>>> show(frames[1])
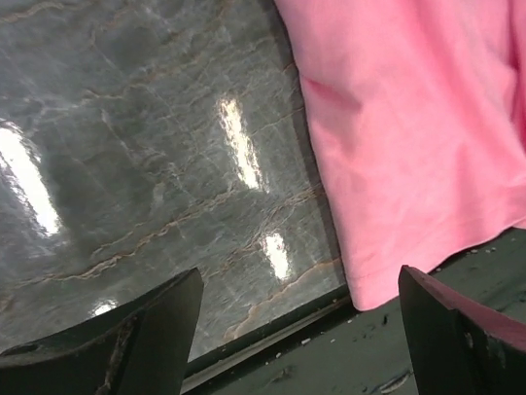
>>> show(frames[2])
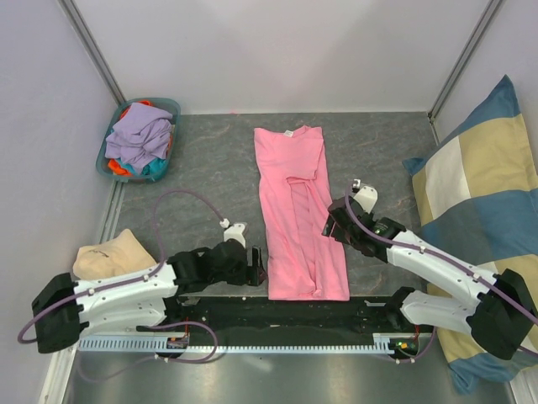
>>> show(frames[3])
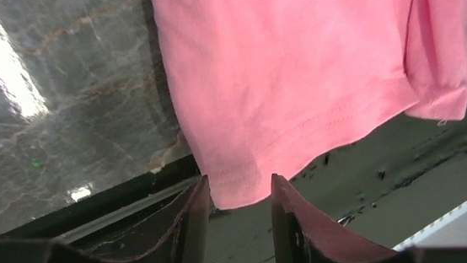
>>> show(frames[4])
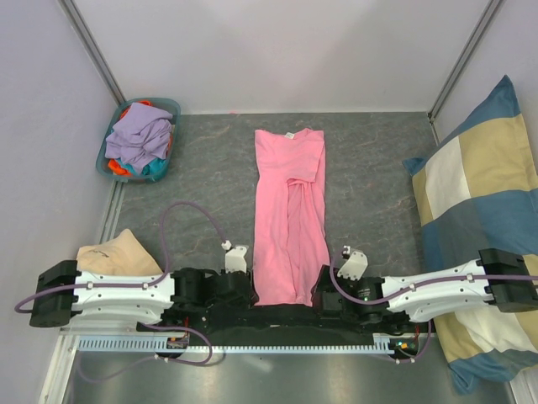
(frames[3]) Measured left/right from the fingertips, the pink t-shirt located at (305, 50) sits 3.3 cm to the right.
